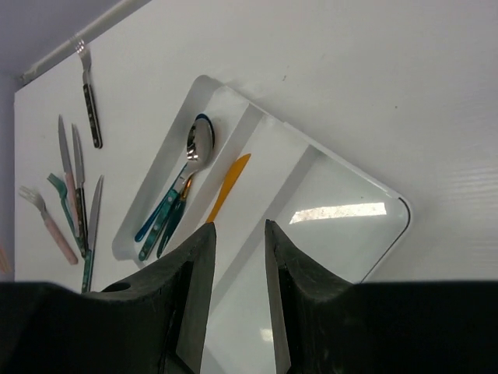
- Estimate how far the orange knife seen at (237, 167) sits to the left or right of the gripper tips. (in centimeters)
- 0.8 cm to the left
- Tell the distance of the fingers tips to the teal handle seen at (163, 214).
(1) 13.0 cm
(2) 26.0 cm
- 2
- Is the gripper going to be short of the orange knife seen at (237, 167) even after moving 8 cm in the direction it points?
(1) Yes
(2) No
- 1
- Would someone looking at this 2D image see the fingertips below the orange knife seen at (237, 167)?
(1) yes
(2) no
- 1
